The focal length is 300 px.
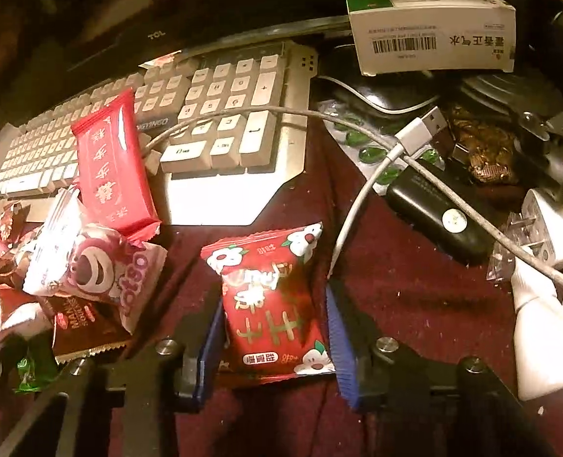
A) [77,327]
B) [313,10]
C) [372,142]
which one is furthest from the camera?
[313,10]

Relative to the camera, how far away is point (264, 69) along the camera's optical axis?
0.188 m

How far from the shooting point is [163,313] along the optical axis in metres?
0.144

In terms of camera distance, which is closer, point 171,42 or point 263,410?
point 263,410

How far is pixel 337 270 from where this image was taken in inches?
5.16

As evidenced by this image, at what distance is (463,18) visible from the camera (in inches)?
4.25

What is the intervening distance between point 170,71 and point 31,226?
0.216 metres

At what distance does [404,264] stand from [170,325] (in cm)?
11.5

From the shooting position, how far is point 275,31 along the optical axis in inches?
8.30

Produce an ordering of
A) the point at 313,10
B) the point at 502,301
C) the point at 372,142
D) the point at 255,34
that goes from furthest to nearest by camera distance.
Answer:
the point at 255,34 > the point at 313,10 > the point at 372,142 > the point at 502,301

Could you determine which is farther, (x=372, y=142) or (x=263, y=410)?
(x=372, y=142)

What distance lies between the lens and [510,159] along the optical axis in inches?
4.64

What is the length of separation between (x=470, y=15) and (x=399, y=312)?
155mm

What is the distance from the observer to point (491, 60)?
12.2 centimetres

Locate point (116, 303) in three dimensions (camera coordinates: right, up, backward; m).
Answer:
(-0.079, -0.037, -0.126)

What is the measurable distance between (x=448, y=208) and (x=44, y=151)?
0.372 metres

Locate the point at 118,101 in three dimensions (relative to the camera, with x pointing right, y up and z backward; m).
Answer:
(-0.116, 0.089, -0.177)

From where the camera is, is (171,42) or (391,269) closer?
(391,269)

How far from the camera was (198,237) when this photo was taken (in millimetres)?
168

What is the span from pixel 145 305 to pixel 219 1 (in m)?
0.233

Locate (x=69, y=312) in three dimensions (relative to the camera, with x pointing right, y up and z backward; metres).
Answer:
(-0.113, -0.047, -0.128)

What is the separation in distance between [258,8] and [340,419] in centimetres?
27.3

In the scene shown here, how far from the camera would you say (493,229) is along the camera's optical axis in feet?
0.311
